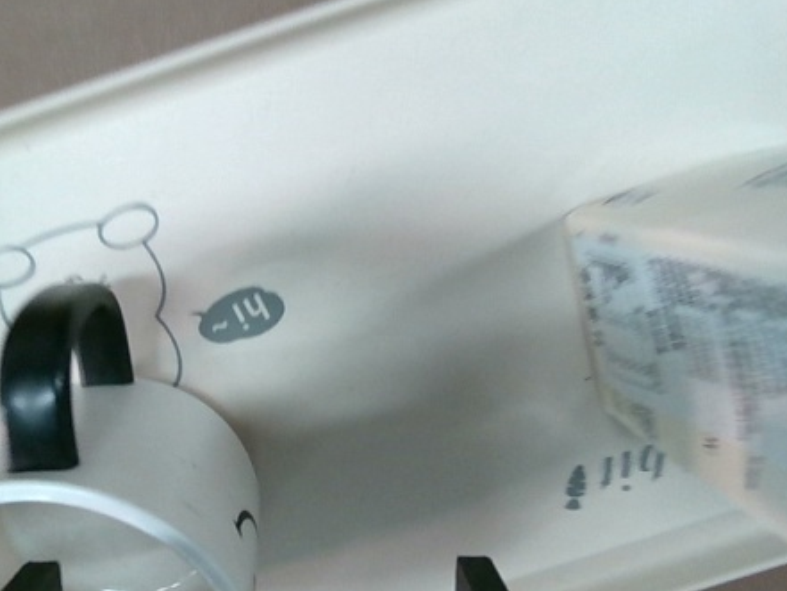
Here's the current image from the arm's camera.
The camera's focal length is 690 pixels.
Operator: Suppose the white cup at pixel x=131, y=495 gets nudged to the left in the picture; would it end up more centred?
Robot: no
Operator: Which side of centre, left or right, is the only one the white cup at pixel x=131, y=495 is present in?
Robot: left
